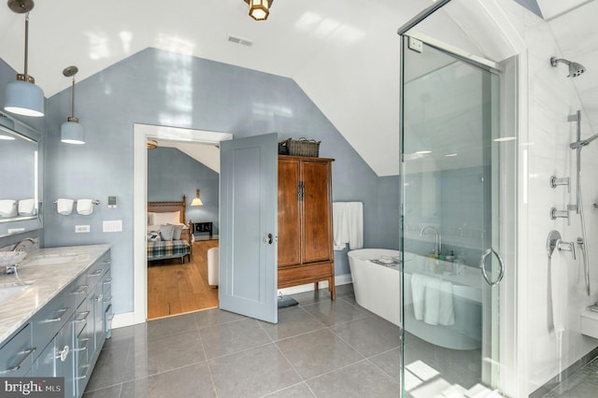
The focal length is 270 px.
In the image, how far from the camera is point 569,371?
79.6 inches

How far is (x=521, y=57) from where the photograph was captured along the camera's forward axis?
1676 mm

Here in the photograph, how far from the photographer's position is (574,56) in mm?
1892

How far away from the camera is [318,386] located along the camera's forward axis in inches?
78.4

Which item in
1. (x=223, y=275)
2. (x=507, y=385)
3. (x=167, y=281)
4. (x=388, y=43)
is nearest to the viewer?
(x=507, y=385)

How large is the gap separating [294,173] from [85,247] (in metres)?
2.32

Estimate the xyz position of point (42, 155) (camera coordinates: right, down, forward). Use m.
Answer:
(-2.45, -0.42, 2.60)

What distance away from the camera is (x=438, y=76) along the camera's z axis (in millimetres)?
1719

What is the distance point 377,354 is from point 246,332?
132 cm

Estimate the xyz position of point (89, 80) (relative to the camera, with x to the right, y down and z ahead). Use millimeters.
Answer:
(-2200, -1239, 2850)

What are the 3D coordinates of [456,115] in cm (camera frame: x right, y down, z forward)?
(102, -54, 175)

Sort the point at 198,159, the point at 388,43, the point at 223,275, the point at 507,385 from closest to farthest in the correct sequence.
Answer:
the point at 507,385
the point at 388,43
the point at 223,275
the point at 198,159

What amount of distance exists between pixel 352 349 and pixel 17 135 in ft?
10.7

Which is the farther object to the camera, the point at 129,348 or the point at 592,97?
the point at 129,348

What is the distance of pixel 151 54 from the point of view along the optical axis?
312 centimetres

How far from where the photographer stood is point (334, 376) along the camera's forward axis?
2.10 metres

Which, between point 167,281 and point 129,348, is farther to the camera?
point 167,281

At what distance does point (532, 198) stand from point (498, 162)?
319 mm

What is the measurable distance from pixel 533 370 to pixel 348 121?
3.35m

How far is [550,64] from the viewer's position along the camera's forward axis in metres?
1.85

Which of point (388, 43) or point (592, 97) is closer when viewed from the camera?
point (592, 97)

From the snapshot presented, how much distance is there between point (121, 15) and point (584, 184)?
3992 millimetres

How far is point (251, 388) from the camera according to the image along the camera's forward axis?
6.47 feet
